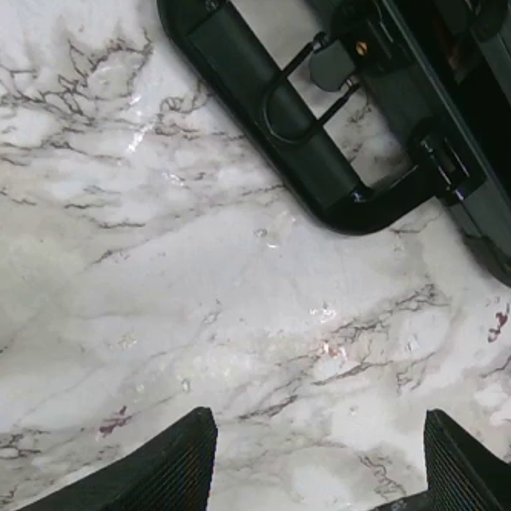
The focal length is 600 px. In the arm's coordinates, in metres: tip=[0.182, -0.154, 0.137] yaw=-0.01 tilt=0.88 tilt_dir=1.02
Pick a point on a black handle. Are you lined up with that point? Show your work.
Black handle: pixel (206, 26)
Spot straight below the gripper: (171, 351)
Gap right in the image ≈ 0.011 m
Gap up in the image ≈ 0.125 m
Image right, in the arm's axes = (cos(yaw), sin(yaw)) = (cos(-0.01), sin(-0.01)) = (1.000, -0.010)
Image up, in the arm's axes = (-sin(yaw), cos(yaw)) = (0.010, 1.000)
Move = gap right × image right + gap up × image up = 0.011 × (1.000, -0.010) + 0.125 × (0.010, 1.000) = (0.012, 0.125) m
New position = tip + move = (0.182, -0.154) + (0.012, 0.125) = (0.194, -0.029) m
Distance to move = √(0.012² + 0.125²) = 0.126 m
Lined up (within 0.02 m)? 0.126 ≥ 0.02, so no
